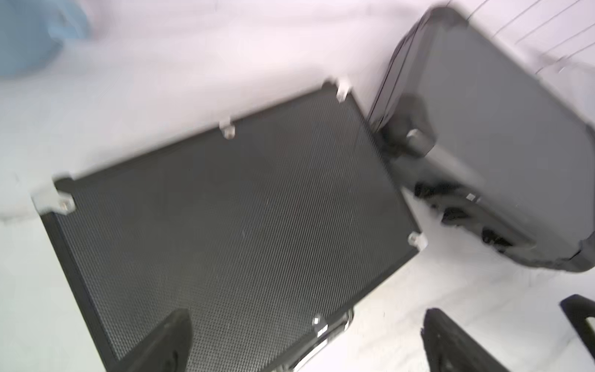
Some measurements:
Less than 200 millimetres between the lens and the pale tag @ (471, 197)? No.
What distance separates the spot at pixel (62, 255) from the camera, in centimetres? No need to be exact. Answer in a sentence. The z-distance from the camera to the spot at pixel (62, 255) is 16 centimetres.
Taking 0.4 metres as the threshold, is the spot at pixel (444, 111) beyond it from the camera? No.
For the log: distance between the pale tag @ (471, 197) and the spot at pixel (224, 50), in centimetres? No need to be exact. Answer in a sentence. The distance from the pale tag @ (471, 197) to the spot at pixel (224, 50) is 32 centimetres.
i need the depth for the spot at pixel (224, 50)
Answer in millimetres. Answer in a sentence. The spot at pixel (224, 50) has a depth from the camera of 292 millimetres.
